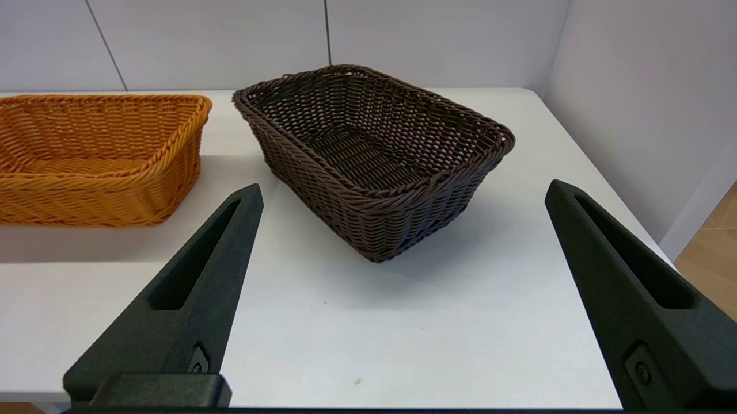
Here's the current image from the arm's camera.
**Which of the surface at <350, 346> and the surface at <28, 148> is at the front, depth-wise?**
The surface at <350, 346>.

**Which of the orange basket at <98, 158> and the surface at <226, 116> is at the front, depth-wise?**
The orange basket at <98, 158>.

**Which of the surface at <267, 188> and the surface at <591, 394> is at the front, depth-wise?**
The surface at <591, 394>.

